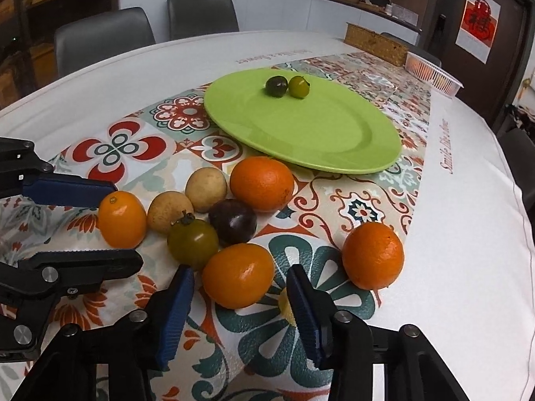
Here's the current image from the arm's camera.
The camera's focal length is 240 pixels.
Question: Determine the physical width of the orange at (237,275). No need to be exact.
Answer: Around 0.04 m

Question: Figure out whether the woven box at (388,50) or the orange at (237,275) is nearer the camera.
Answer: The orange

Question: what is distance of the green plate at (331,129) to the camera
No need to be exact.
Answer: Around 0.24 m

